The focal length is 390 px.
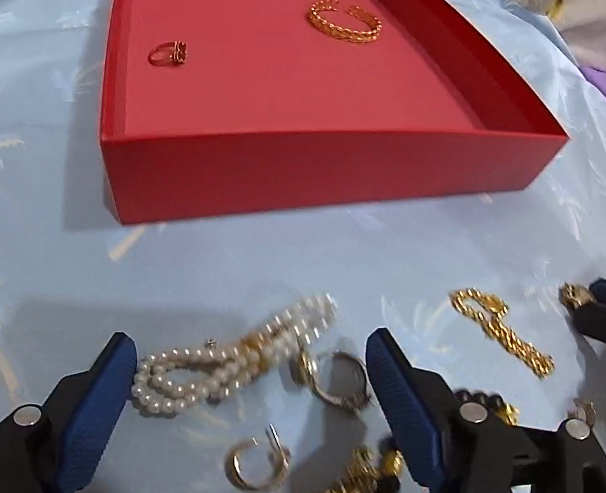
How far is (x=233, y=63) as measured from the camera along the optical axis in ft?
0.723

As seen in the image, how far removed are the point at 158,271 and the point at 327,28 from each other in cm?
22.5

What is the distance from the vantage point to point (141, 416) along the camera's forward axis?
0.106 metres

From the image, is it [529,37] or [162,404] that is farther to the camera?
[529,37]

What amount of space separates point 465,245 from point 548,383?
8.0cm

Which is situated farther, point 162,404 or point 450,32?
point 450,32

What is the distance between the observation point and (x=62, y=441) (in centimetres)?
6.1

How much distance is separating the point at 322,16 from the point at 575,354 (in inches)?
11.56

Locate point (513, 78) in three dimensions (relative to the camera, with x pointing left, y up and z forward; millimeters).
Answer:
(-145, 108, 217)

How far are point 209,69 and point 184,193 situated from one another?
0.113m

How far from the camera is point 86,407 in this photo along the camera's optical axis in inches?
2.86

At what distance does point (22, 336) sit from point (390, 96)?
0.791 ft

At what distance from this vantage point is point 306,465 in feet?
0.359

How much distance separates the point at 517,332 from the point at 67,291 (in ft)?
0.622

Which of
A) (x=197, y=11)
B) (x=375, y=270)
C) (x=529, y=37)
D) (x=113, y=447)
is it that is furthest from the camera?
(x=529, y=37)

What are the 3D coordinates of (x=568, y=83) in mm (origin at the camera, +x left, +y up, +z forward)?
(-354, 202, 392)

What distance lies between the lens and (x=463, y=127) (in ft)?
0.801

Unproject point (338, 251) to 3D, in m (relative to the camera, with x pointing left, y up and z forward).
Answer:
(-0.015, -0.002, 0.163)

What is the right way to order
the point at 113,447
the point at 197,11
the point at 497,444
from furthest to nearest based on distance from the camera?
1. the point at 197,11
2. the point at 113,447
3. the point at 497,444

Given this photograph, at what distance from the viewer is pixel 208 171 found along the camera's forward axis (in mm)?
133

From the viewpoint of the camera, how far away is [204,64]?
214 mm

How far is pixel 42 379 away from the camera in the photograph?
10.2 cm
